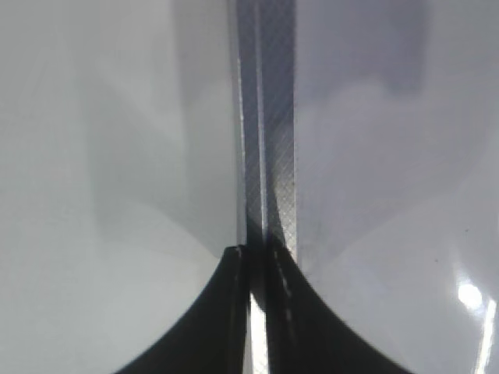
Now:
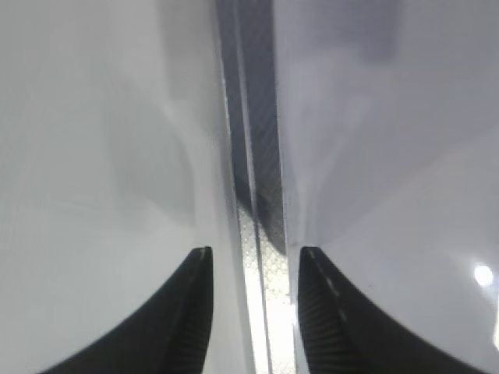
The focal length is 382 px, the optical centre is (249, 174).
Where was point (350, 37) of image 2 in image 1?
[382, 15]
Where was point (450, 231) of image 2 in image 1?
[476, 241]
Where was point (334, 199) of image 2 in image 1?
[352, 199]
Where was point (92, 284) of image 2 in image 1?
[74, 286]
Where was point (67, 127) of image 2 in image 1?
[53, 102]
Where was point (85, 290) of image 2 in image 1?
[66, 292]
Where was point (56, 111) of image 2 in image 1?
[41, 82]
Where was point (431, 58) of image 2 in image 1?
[469, 45]
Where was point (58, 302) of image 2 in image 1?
[33, 305]
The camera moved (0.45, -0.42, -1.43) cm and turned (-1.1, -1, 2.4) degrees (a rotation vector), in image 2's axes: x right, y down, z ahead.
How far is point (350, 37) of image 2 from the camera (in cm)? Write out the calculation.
Match in image 1: (382, 15)
Lens distortion: small
With the camera's turn undone = (382, 15) rotated by (1.1, 1, -2.4) degrees = (384, 0)
Parallax in y = 0 - 37 = -37 px
Pixels from centre = 0 - 174 = -174 px
Depth = (focal length × move down - pixels from centre × move ahead) / parallax = (382 × (-0.42) - (-174) × (-1.43)) / (-37) = (-160.44 - 248.82) / (-37) = -409.26 / (-37) = 11.1 cm
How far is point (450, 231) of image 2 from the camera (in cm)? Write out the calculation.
Match in image 1: (476, 241)
Lens distortion: small
With the camera's turn undone = (476, 241) rotated by (1.1, 1, -2.4) degrees = (487, 224)
Parallax in x = 487 - 450 = 37 px
Pixels from centre = 487 - 249 = 238 px
Depth = (focal length × move right - pixels from centre × move ahead) / parallax = (382 × 0.45 - 238 × (-1.43)) / 37 = (171.9 - (-340.34)) / 37 = 512.24 / 37 = 13.8 cm
